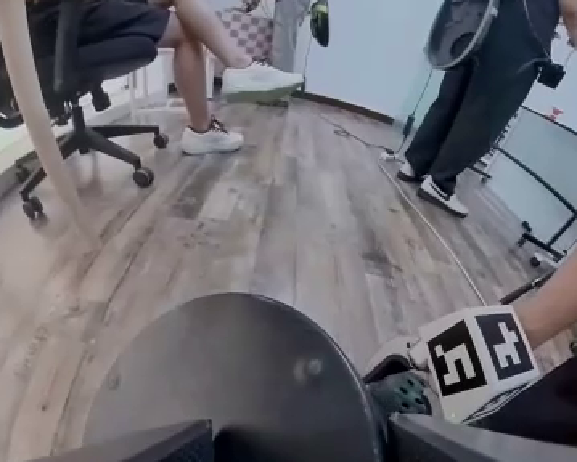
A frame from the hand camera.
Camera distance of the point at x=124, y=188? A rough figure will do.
around 79cm
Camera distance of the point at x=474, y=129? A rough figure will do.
around 100cm
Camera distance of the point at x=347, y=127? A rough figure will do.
around 214cm
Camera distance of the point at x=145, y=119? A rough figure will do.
around 140cm
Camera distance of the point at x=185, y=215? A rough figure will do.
around 71cm
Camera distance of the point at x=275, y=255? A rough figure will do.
around 63cm
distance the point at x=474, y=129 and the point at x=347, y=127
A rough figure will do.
around 125cm
